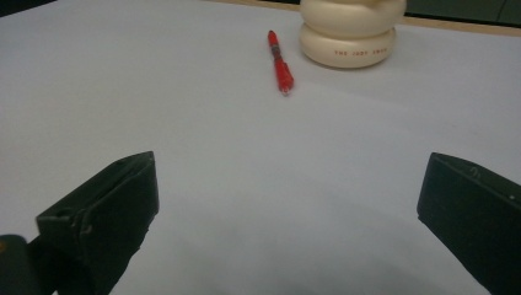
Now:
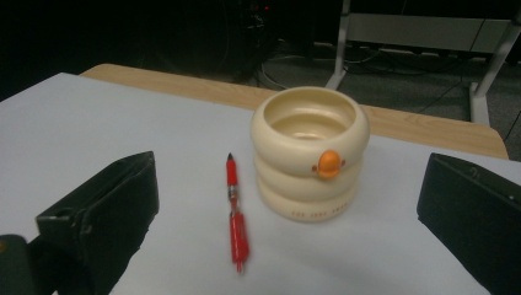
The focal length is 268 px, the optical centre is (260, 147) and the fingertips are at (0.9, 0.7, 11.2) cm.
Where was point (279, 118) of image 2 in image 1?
out of view
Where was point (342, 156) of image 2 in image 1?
out of view
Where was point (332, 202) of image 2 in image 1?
[373, 42]
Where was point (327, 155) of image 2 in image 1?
out of view
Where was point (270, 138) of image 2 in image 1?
out of view
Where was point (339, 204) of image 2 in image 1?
[380, 47]
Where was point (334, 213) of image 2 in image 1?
[374, 56]
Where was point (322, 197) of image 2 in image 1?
[364, 34]
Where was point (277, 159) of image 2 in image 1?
out of view
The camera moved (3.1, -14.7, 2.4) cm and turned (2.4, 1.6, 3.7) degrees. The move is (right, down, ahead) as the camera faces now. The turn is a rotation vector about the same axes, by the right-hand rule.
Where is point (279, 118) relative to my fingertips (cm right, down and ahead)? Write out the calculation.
Match in image 1: out of view, so can't triangulate
Depth by eye ≈ 26.2 cm
Right of the camera = (x - centre x) * depth / focal length = (279 - 260) * 26.2 / 268 = 1.9 cm
Down from the camera = (y - centre y) * depth / focal length = (118 - 147) * 26.2 / 268 = -2.8 cm
From the fingertips = (right, down, depth) - fingertips = (1.9, -2.8, 26.2) - (0.9, 0.7, 11.2) = (1.0, -3.5, 15.0) cm
Is that point where the fingertips would close? no
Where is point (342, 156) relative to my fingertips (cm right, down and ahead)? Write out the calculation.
Match in image 1: out of view, so can't triangulate
Depth by eye ≈ 20.0 cm
Right of the camera = (x - centre x) * depth / focal length = (342 - 260) * 20.0 / 268 = 6.1 cm
Down from the camera = (y - centre y) * depth / focal length = (156 - 147) * 20.0 / 268 = 0.7 cm
From the fingertips = (right, down, depth) - fingertips = (6.1, 0.7, 20.0) - (0.9, 0.7, 11.2) = (5.2, 0.0, 8.8) cm
Is that point where the fingertips would close? no
